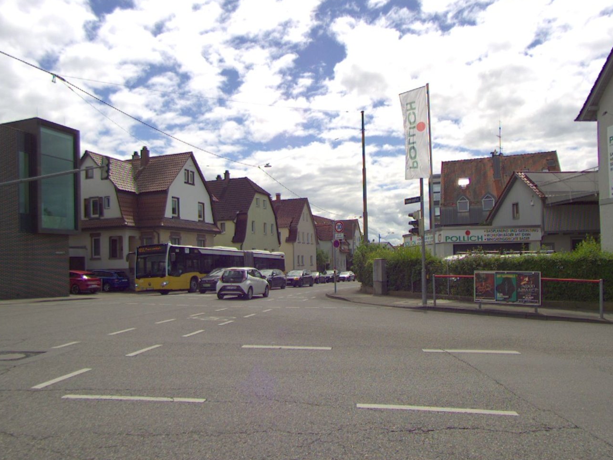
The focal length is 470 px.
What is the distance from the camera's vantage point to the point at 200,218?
40962 mm

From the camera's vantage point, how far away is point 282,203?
66834mm

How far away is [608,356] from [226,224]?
43.9 metres

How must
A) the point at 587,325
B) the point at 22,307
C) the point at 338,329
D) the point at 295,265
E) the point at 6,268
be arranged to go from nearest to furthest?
the point at 338,329 → the point at 587,325 → the point at 22,307 → the point at 6,268 → the point at 295,265

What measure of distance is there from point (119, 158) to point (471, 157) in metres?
39.1

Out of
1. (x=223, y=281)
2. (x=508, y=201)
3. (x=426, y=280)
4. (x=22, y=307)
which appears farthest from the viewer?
(x=508, y=201)

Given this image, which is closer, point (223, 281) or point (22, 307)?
point (22, 307)

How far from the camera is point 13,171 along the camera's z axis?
81.9ft

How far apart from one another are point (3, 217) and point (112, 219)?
10.7 m

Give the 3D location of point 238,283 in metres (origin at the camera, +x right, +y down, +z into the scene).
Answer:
(-3.01, 2.27, 20.66)

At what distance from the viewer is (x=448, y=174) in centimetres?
5496

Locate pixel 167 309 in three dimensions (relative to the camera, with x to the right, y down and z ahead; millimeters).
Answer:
(-4124, 2270, 13654)

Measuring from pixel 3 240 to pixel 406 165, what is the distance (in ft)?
73.1

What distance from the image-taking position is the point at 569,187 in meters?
24.1

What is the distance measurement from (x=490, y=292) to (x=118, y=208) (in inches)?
1139

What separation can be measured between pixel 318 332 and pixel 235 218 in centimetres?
4063

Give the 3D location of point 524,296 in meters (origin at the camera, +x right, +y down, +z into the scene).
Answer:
(6.29, 1.85, 13.76)

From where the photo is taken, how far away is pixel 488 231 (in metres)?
26.4

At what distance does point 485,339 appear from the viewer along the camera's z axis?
8.67 meters

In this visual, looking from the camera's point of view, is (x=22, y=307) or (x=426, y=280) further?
(x=426, y=280)

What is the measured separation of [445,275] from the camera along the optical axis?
1792cm

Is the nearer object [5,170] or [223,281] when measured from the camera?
[223,281]

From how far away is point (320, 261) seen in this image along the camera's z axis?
72.9 metres
